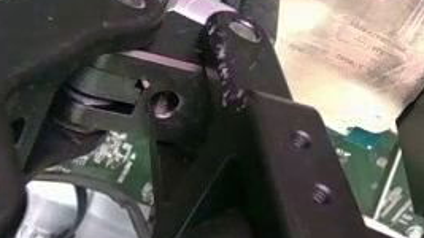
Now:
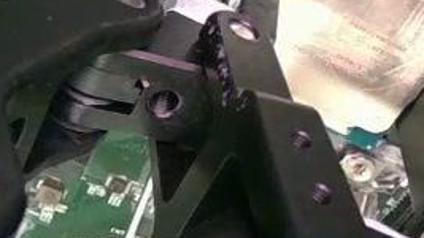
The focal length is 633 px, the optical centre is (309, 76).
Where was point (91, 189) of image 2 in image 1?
hidden
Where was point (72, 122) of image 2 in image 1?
on the gripper
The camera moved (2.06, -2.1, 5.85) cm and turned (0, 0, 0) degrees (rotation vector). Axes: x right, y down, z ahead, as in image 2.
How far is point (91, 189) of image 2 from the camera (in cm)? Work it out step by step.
Same point in image 1: hidden, so can't triangulate
Depth by eye ≈ 18.7 cm
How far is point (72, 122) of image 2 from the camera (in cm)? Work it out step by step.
Same point in image 1: it moves with the camera, so can't triangulate
Depth by eye ≈ 9.7 cm
